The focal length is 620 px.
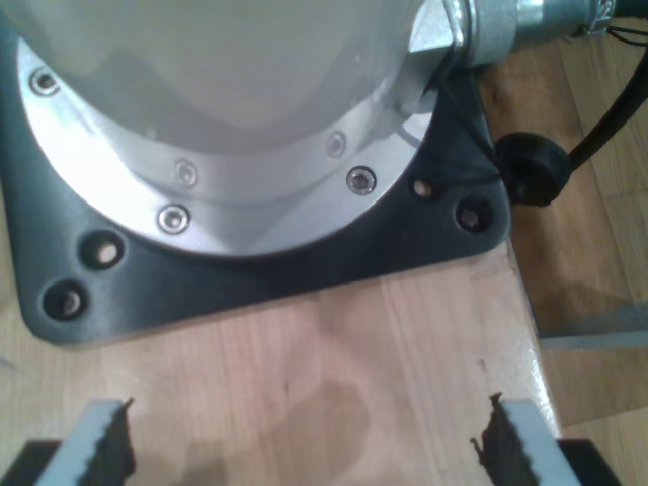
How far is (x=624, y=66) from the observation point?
1.05 meters

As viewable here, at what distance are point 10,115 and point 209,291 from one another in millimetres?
81

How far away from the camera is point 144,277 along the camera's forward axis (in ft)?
0.60

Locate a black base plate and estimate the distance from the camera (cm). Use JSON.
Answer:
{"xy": [264, 267], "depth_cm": 16.7}

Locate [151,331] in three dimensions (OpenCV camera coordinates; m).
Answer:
(-0.052, 0.025, 0.185)

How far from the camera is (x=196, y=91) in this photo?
79 mm

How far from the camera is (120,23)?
6.5 centimetres

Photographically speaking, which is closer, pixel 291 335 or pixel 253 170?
pixel 253 170

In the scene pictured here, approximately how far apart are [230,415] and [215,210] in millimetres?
75

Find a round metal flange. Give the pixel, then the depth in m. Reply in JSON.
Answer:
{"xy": [261, 223], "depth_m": 0.155}

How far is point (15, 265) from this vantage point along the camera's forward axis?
179mm

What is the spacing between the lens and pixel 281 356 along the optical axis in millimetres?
188

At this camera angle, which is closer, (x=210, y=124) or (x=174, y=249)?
(x=210, y=124)

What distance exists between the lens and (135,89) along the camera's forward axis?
8.0cm

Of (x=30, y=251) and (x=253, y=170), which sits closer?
(x=253, y=170)

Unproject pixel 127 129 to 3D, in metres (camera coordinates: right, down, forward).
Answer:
(-0.030, -0.018, 0.095)

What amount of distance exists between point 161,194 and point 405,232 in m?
0.08

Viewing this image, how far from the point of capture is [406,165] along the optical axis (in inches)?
6.85

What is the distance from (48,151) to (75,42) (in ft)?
0.36
